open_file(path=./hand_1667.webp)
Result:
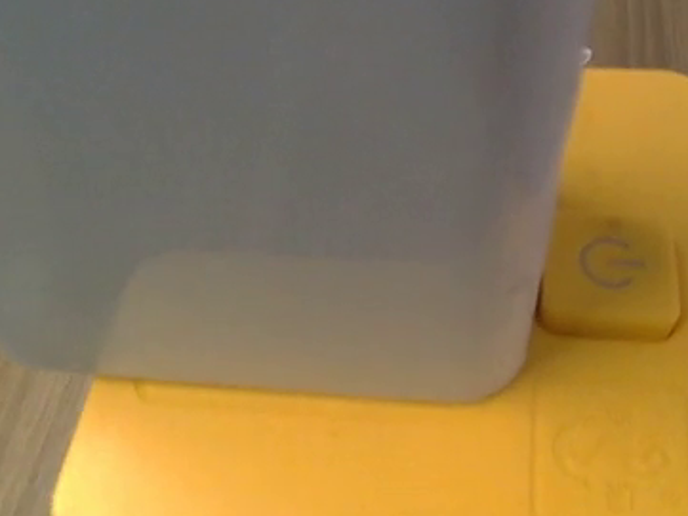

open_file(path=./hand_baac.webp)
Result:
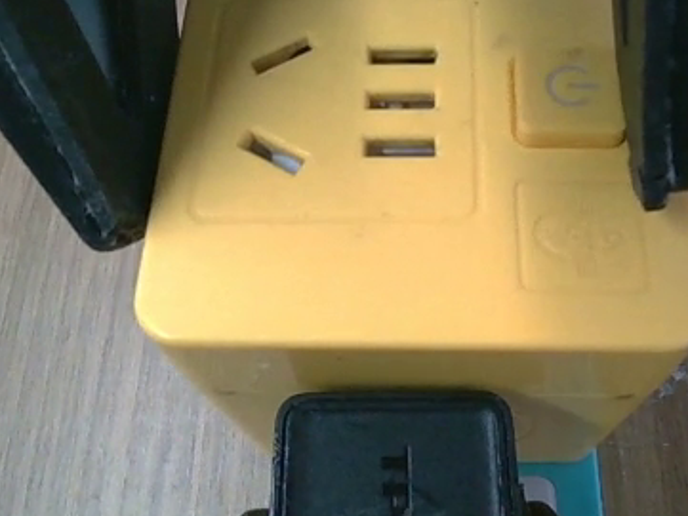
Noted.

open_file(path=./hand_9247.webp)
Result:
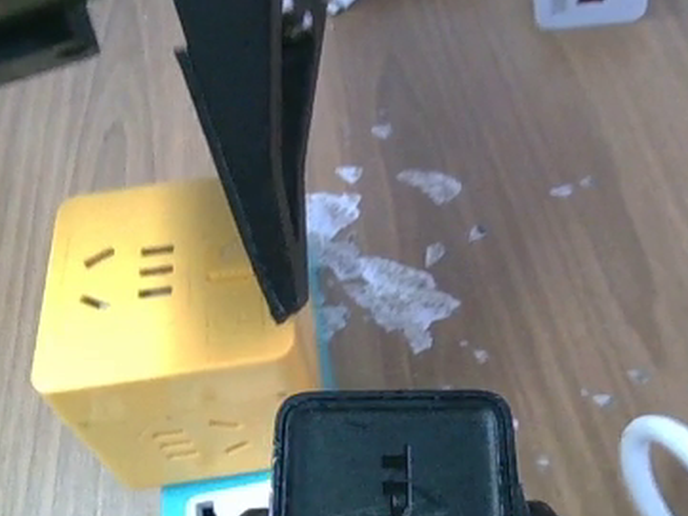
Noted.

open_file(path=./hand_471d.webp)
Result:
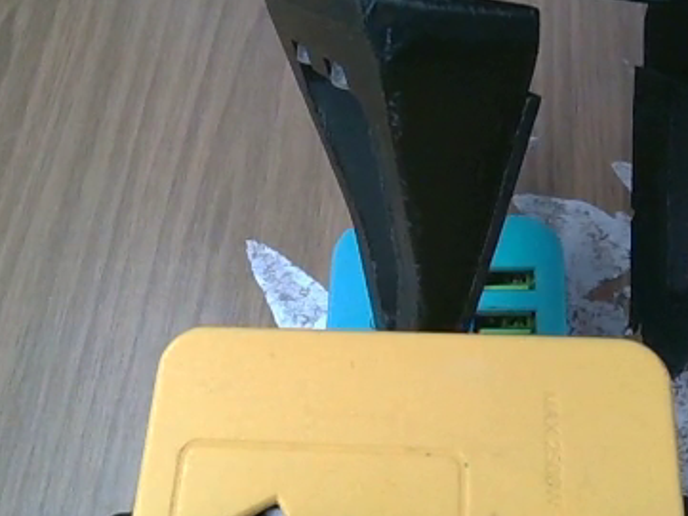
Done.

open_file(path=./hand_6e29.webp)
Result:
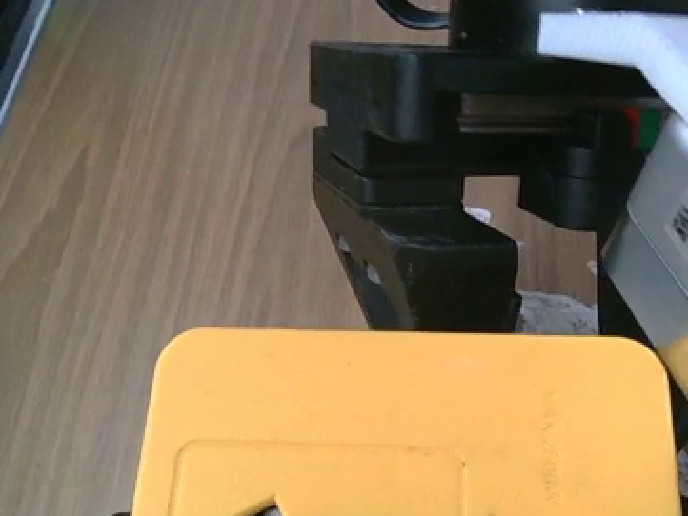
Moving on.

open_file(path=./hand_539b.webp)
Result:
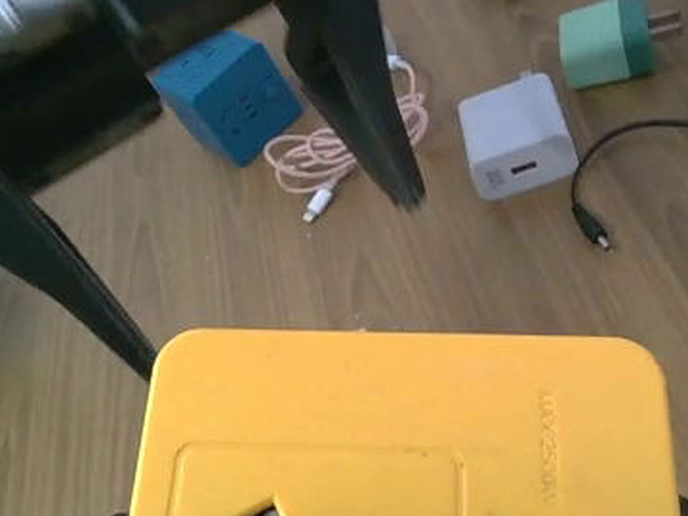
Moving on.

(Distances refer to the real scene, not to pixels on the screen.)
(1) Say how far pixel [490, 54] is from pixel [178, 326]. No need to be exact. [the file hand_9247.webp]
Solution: 23 cm.
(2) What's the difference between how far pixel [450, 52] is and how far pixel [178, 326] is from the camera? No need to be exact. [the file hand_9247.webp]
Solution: 18 cm.
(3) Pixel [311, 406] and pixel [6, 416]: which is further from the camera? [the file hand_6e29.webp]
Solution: Pixel [6, 416].
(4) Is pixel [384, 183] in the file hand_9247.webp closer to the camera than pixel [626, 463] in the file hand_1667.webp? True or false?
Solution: False.
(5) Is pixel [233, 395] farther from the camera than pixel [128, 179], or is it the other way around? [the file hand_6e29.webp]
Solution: Pixel [128, 179].
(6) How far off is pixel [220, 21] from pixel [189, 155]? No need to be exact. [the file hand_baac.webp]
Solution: 2 cm.
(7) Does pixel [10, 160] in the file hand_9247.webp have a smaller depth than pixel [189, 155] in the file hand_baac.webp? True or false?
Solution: False.
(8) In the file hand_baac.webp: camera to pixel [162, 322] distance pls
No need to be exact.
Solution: 8 cm.
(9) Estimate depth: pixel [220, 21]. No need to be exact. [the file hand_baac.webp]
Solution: 9 cm.
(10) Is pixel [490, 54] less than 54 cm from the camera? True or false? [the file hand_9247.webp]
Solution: True.
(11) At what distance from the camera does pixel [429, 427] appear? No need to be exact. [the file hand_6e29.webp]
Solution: 8 cm.
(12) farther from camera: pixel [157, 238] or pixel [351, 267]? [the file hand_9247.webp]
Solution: Pixel [351, 267].
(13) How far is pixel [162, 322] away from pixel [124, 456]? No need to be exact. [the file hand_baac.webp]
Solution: 10 cm.
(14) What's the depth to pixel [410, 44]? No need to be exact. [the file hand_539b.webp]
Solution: 50 cm.
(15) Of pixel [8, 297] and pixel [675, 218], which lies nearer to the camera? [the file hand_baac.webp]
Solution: Pixel [675, 218].
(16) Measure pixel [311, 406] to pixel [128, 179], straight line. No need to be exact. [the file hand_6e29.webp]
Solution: 23 cm.
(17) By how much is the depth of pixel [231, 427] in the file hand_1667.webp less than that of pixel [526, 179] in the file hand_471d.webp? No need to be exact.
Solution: 13 cm.
